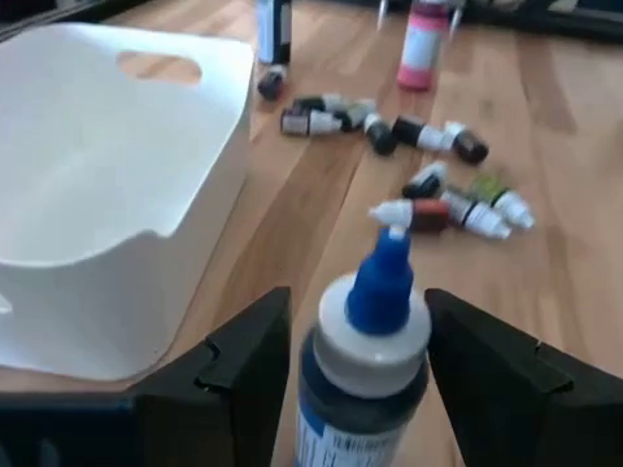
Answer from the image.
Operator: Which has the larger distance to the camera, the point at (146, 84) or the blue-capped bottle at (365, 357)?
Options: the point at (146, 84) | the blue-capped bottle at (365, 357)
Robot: the point at (146, 84)
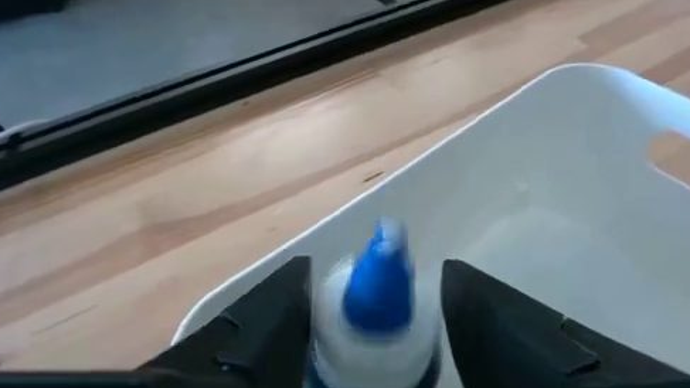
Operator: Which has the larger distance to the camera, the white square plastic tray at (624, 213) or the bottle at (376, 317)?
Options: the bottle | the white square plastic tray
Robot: the white square plastic tray
